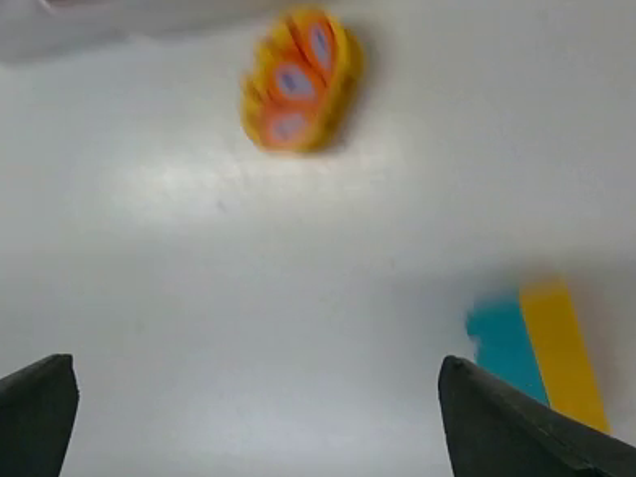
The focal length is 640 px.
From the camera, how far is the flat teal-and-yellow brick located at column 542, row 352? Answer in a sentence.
The depth is 25.9 cm.
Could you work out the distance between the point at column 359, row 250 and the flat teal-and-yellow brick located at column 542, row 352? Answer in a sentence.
It comes to 9.6 cm.
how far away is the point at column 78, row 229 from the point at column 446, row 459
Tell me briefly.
Roughly 23.2 cm in a straight line.
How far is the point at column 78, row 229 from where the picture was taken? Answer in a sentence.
It's roughly 35.2 cm from the lens.
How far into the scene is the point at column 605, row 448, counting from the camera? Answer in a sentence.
The depth is 9.2 cm.
